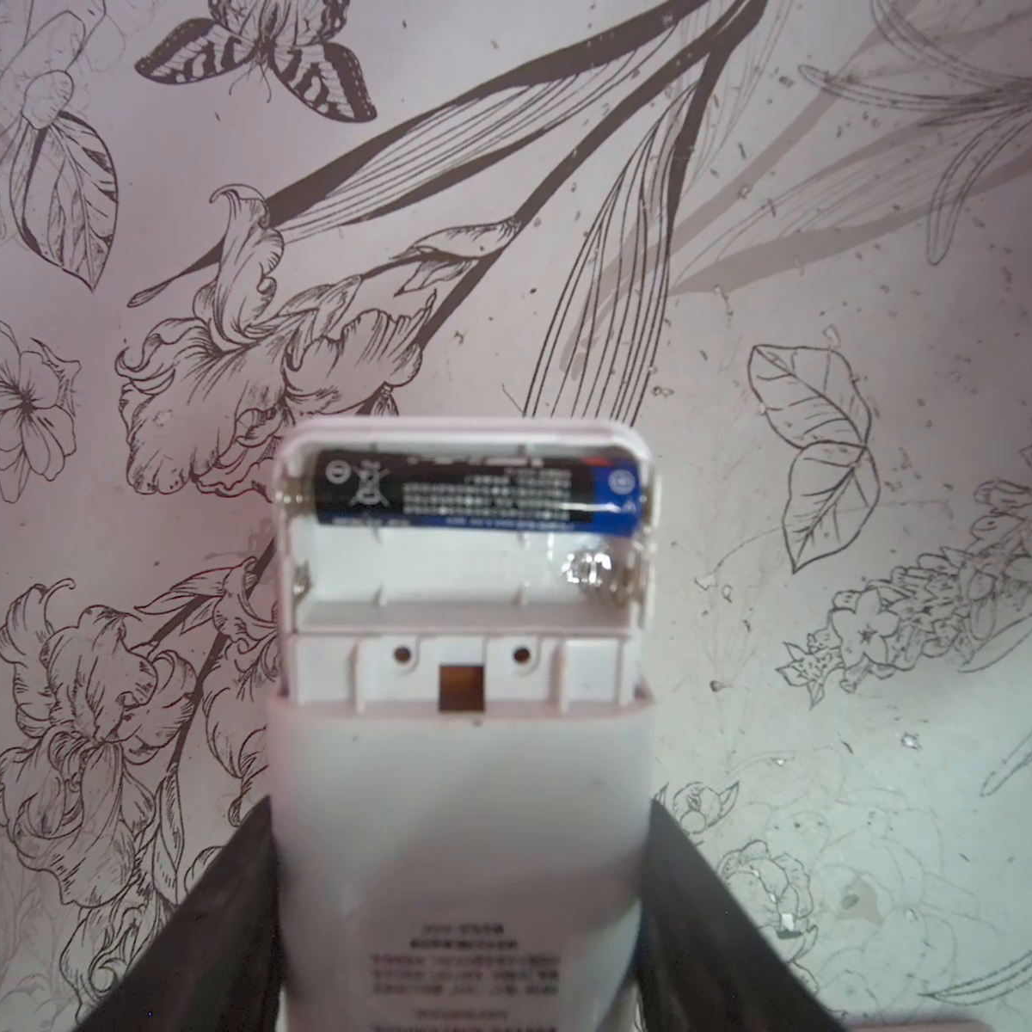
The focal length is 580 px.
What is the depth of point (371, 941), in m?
0.080
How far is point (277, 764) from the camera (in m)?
0.080
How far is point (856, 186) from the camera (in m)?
0.181
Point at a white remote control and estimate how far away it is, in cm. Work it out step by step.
Position in the image: (460, 740)
Opposite edges: (267, 723), (652, 727)
Span in pixels = √((652 - 267)² + (727 - 723)²) = 385 px
Physical span ≈ 5.2 cm
Depth = focal length · physical span / span in pixels = 580 · 5.2 / 385 = 7.8 cm
